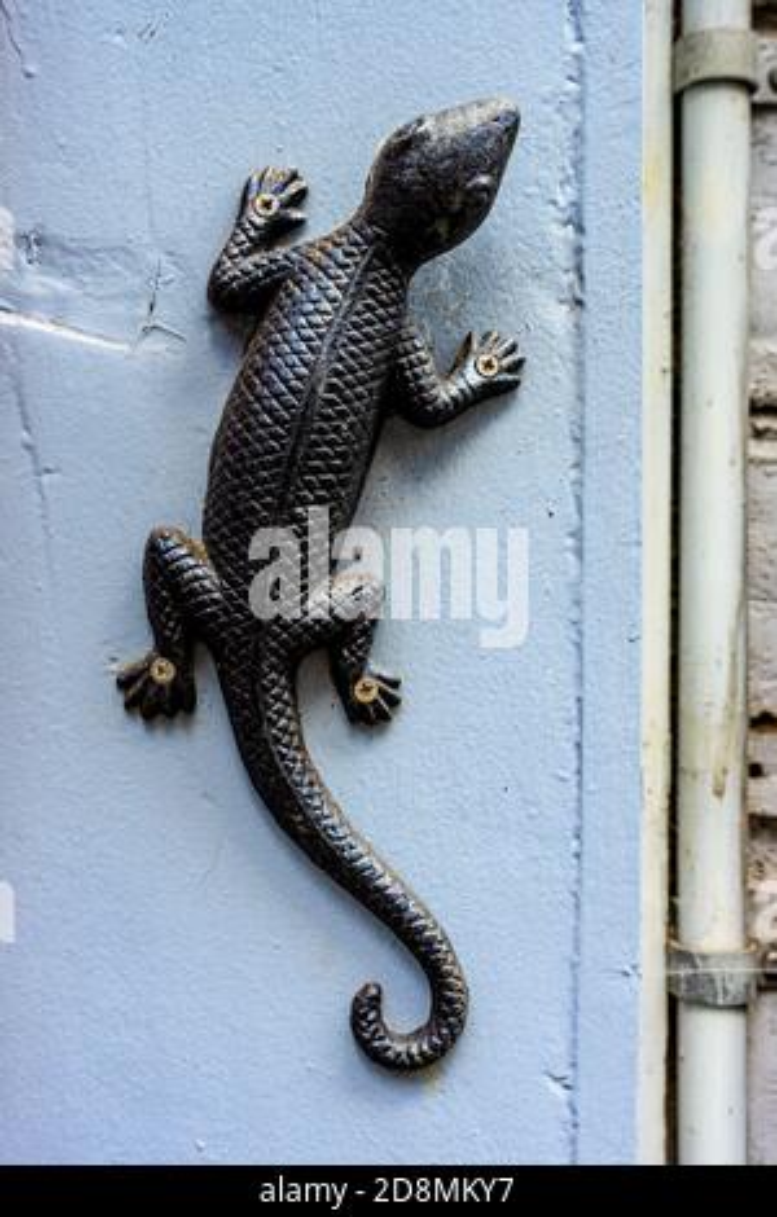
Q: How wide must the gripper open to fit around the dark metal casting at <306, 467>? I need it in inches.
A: I'd say 5 in.
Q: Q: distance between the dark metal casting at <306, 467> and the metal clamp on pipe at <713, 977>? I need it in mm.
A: Close to 217 mm.
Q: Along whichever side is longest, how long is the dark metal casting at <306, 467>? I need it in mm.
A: I make the dark metal casting at <306, 467> about 290 mm.
